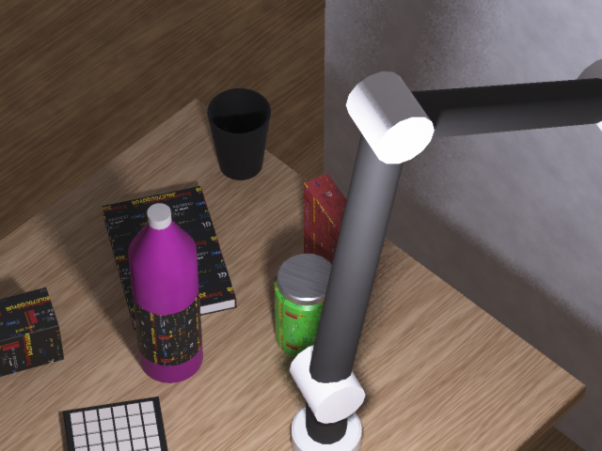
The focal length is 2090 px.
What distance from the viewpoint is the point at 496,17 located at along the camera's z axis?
3.027 metres

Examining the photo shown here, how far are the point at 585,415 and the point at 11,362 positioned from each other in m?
1.089

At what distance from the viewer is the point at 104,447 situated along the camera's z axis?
2763 mm

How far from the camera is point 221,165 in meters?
3.073

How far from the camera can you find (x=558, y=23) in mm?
2929

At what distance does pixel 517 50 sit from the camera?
303.5cm

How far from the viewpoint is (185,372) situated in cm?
284.1

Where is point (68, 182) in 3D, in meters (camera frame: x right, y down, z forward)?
(-0.438, -0.080, 3.934)

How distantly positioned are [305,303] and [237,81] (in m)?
1.387

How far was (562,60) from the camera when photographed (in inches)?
116.95

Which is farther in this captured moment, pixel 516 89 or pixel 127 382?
pixel 127 382

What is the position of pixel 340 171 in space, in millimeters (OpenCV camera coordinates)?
(69, -93, 3609)

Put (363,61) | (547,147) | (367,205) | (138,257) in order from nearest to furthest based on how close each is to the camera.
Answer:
(367,205)
(138,257)
(547,147)
(363,61)

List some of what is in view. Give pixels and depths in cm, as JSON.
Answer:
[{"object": "cup", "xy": [239, 132], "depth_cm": 309.5}, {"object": "jar", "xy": [299, 301], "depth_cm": 277.3}]

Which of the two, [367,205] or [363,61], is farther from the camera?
[363,61]

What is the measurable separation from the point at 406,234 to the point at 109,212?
720 mm

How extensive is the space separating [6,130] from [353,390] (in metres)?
1.559

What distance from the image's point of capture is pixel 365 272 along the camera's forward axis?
2490mm
